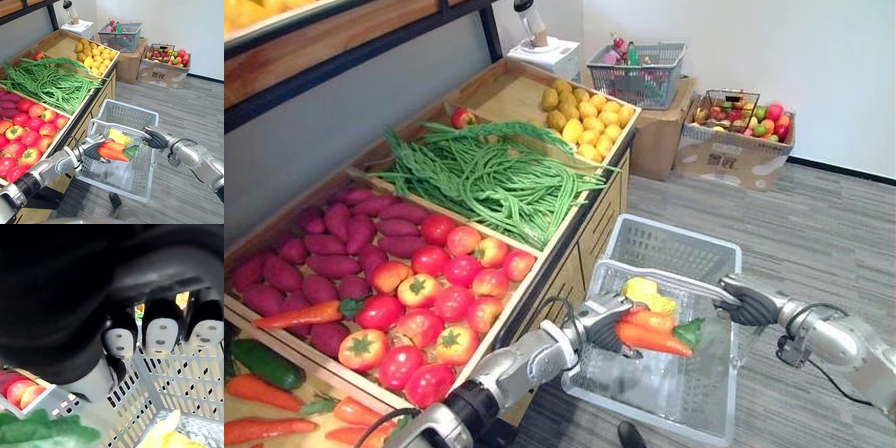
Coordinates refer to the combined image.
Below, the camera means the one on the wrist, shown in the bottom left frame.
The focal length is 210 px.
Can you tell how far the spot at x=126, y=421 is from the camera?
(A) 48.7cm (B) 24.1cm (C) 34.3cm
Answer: C
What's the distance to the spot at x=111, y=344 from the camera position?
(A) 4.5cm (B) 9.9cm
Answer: B
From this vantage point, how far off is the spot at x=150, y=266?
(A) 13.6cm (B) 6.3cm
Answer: B
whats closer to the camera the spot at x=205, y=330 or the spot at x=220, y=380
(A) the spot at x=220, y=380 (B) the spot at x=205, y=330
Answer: B
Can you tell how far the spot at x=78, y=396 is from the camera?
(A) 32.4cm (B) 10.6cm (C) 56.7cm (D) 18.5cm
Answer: B
